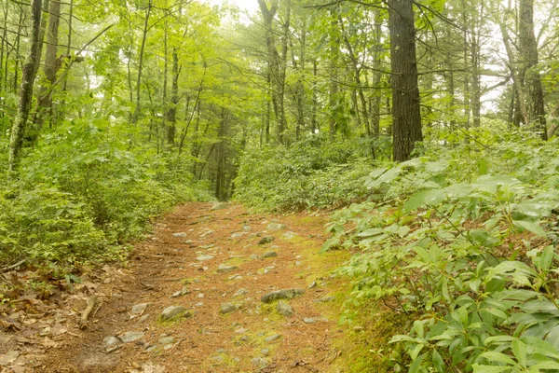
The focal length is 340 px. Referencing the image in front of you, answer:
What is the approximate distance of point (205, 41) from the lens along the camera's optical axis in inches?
606

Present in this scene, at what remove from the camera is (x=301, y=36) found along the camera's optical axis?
1538cm

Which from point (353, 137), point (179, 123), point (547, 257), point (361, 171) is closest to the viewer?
point (547, 257)

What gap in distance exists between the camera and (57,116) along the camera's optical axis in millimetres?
9016

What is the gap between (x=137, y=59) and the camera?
13000 mm

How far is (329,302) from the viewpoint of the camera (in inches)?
138

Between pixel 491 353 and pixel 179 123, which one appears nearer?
pixel 491 353

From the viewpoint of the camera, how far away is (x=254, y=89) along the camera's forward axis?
1658 cm

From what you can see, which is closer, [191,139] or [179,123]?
[179,123]

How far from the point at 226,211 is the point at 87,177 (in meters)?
5.01

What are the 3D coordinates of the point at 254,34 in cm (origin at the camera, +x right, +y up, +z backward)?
(-123, 757, -1700)

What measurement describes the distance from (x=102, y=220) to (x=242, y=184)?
8449 millimetres

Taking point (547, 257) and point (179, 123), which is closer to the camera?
point (547, 257)

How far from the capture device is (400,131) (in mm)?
6148

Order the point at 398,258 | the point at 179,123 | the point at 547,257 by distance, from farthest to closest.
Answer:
the point at 179,123, the point at 398,258, the point at 547,257

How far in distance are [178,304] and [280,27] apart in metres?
14.4

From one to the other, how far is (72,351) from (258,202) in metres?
7.49

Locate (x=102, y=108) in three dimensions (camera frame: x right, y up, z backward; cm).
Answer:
(-376, 165, -721)

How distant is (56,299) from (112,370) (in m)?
1.51

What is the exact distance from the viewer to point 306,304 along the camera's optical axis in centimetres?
359

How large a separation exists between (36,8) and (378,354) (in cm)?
750

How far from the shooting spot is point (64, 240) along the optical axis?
15.3ft

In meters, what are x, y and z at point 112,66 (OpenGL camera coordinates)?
(-4.92, 3.52, -10.00)
